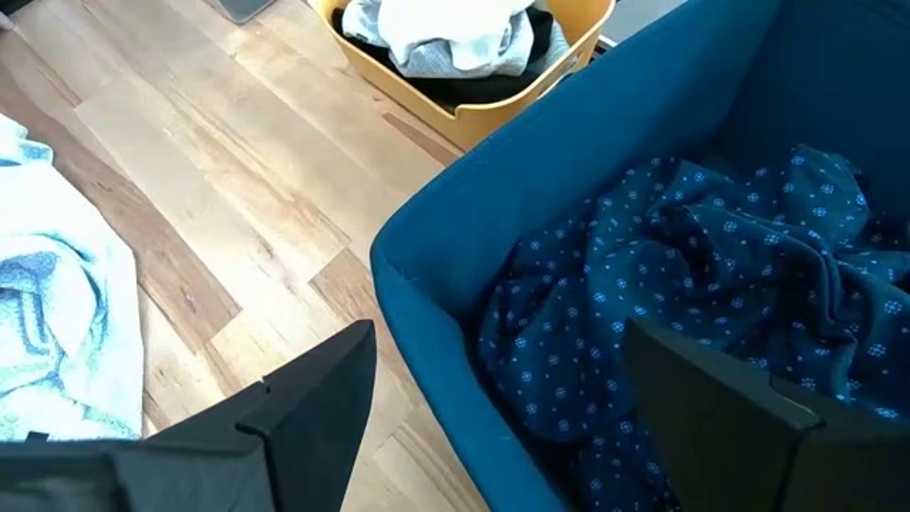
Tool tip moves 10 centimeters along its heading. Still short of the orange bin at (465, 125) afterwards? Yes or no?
yes
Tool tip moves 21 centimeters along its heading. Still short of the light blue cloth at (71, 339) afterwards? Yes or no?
no
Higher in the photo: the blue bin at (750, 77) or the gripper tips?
the blue bin at (750, 77)
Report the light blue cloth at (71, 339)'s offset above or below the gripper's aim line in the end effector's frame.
8.3 centimeters down
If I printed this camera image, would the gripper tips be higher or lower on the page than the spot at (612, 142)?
lower
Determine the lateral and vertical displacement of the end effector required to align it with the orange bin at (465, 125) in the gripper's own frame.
1.1 centimeters left; 3.0 centimeters up
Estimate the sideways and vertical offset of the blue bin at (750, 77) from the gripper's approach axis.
16.5 centimeters right; 6.1 centimeters up
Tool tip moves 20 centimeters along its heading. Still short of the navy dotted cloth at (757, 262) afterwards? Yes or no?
no
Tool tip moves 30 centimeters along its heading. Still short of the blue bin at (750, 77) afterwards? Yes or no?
no
